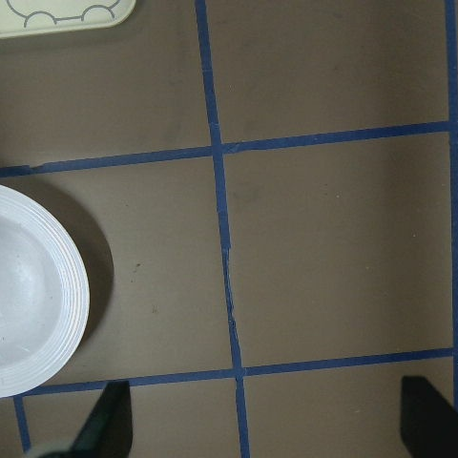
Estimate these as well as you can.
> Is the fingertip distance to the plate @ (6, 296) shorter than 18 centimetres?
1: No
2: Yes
1
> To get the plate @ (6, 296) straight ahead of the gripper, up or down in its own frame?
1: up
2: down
2
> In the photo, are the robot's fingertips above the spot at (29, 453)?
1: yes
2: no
1
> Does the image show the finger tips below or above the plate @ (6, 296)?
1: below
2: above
1
